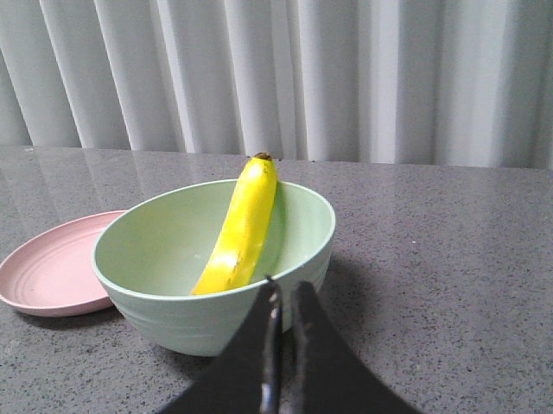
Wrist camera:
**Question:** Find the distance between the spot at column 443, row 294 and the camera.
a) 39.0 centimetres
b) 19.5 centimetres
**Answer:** a) 39.0 centimetres

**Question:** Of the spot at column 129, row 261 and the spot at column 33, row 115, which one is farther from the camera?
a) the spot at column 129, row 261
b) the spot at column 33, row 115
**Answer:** b) the spot at column 33, row 115

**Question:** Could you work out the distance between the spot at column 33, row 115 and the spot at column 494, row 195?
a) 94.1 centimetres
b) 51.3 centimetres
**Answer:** a) 94.1 centimetres

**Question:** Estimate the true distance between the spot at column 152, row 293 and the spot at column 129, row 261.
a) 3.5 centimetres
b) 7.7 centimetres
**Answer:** a) 3.5 centimetres

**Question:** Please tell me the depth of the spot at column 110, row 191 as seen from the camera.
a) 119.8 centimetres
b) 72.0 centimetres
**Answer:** b) 72.0 centimetres

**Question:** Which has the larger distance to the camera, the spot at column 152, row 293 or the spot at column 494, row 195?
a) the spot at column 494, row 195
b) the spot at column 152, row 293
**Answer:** a) the spot at column 494, row 195

